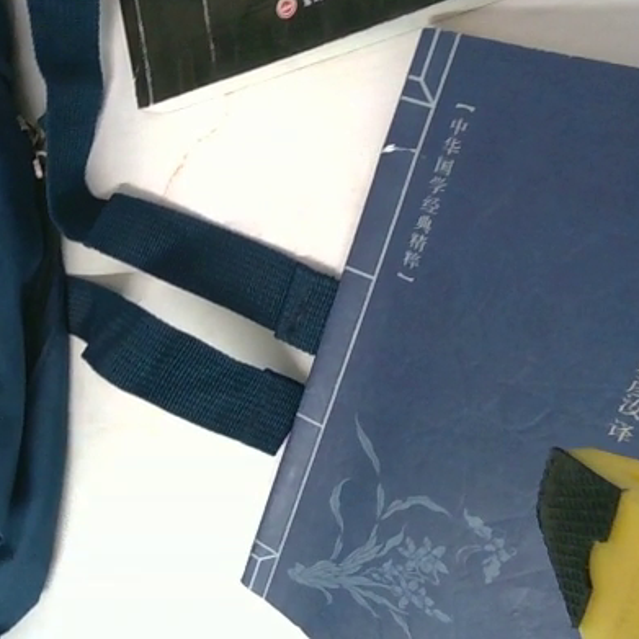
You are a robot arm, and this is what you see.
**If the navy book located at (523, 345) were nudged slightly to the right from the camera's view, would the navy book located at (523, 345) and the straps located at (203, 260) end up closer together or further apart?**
further apart

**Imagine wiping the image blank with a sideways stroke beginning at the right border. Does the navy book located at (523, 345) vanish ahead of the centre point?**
yes

